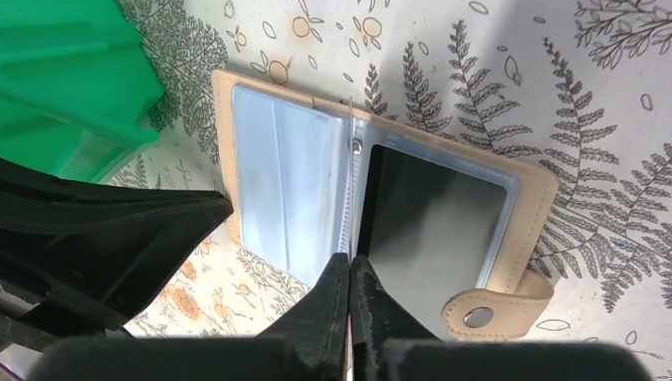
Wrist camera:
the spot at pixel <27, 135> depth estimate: 282mm
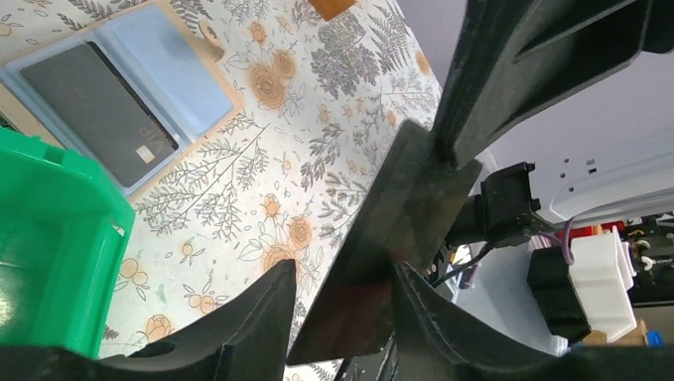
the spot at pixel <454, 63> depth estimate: 132mm
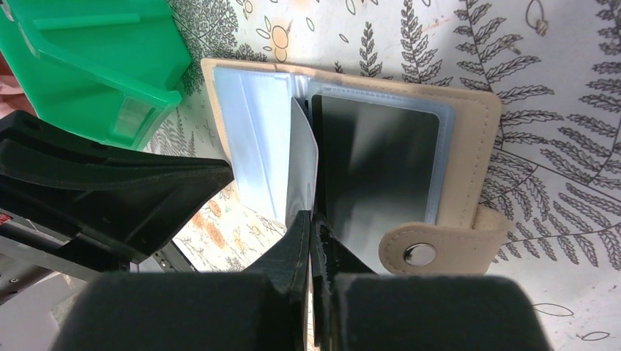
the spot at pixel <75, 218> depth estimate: 168mm
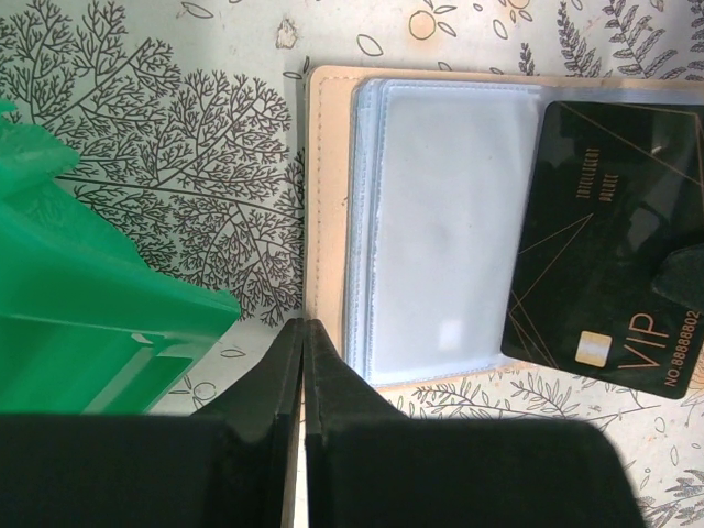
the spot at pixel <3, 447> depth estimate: 30mm
